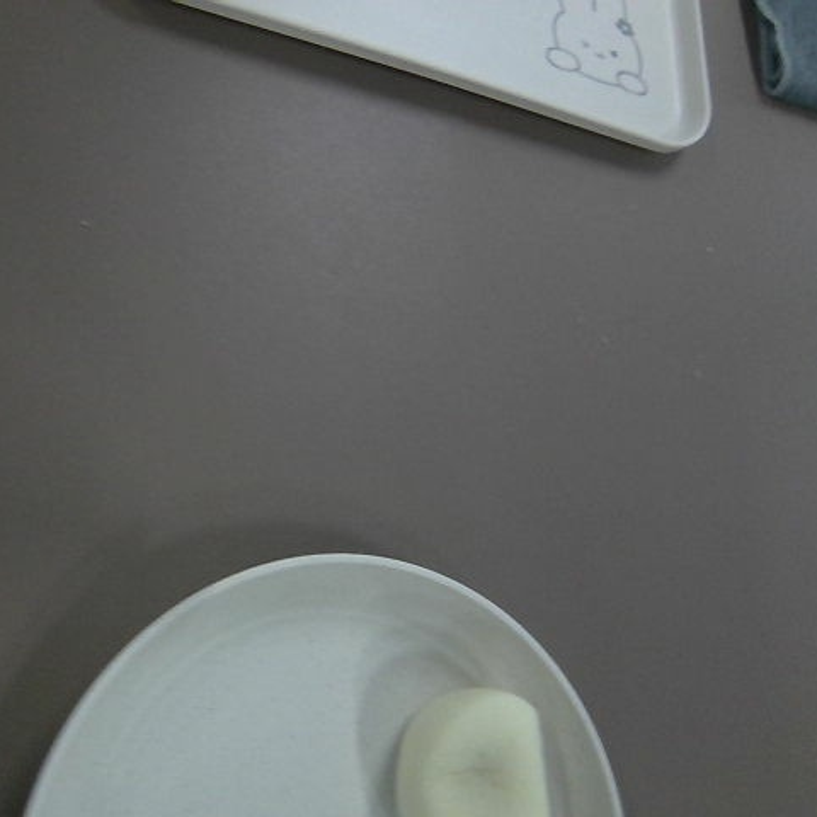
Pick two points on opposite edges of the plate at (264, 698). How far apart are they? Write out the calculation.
Real size ≈ 15.7 cm
Opposite edges: (94, 685), (569, 685)
Apparent size = 569 - 94 = 475 px
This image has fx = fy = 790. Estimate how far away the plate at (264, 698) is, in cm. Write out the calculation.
Distance from the camera = focal length · real size / apparent size = 790 · 15.7 / 475 = 26.1 cm
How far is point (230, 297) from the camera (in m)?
0.296
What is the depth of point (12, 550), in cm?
25.1
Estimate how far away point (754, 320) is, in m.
0.387
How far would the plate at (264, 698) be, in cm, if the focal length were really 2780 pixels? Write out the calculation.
Distance from the camera = focal length · real size / apparent size = 2780 · 15.7 / 475 = 91.9 cm
